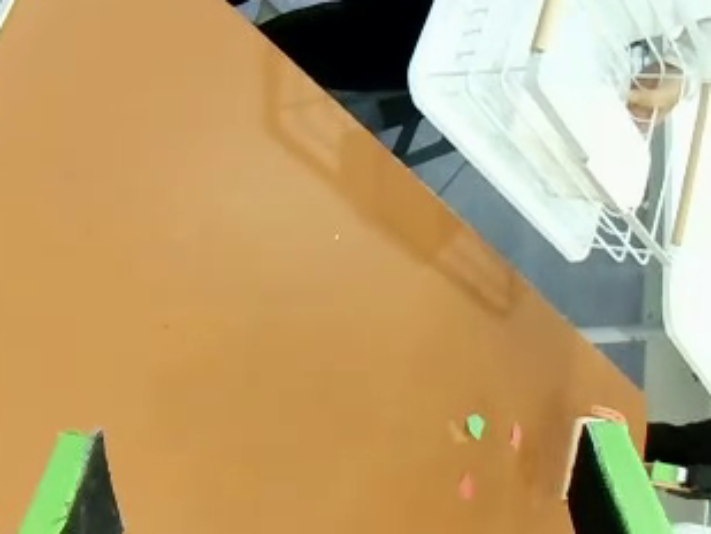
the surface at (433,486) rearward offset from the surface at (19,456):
13.5in.
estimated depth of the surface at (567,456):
41.1in.
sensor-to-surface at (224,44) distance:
23.8in.
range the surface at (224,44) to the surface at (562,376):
25.9in.
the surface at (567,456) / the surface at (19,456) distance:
30.5in.
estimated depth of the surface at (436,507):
30.9in.
